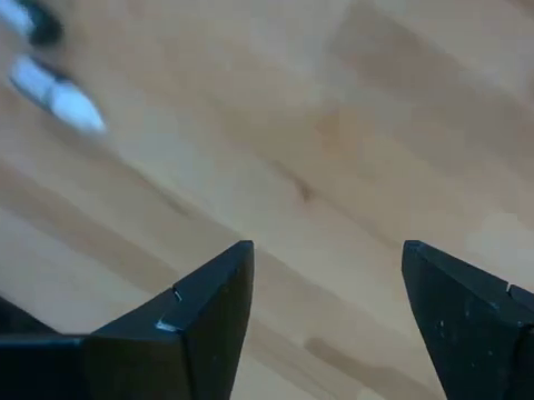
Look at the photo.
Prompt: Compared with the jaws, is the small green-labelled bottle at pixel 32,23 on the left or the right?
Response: Hmm, left.

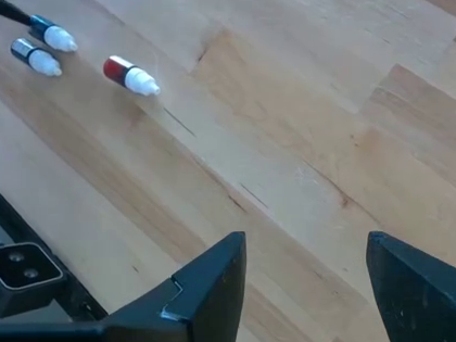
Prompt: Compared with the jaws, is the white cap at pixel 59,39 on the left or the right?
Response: Hmm, left.

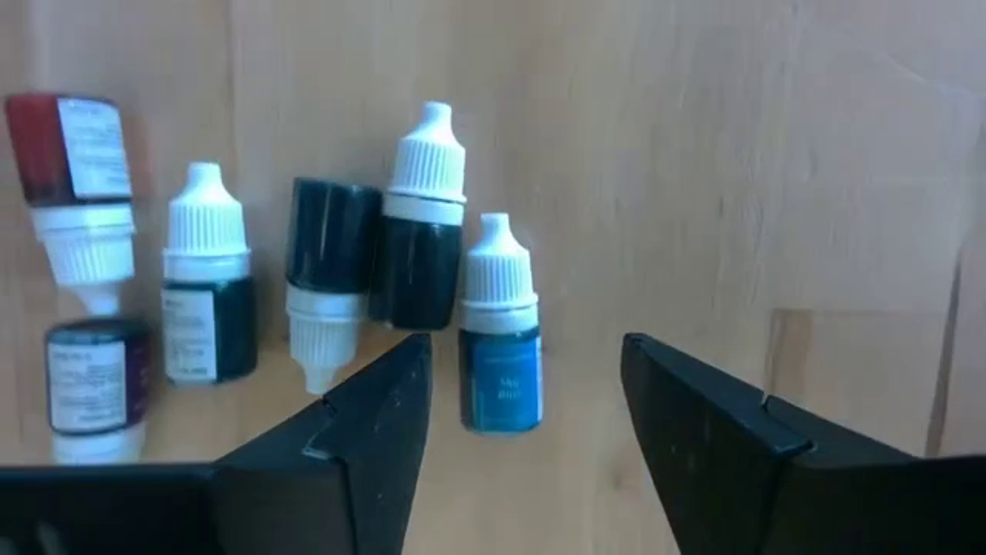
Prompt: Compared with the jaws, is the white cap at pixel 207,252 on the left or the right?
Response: Hmm, left.

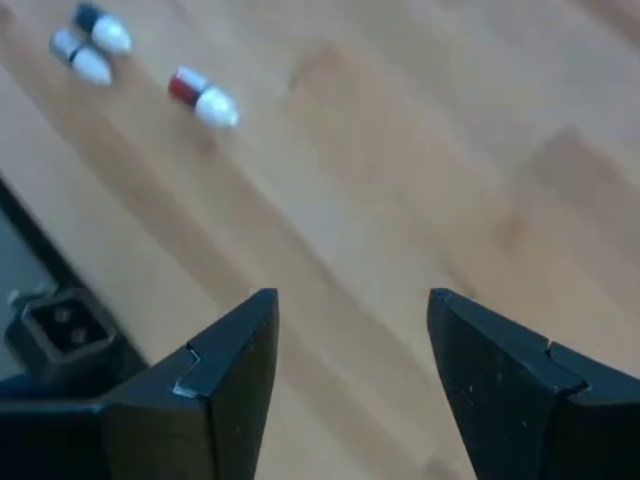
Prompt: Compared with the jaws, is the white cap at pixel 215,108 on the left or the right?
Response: Hmm, left.

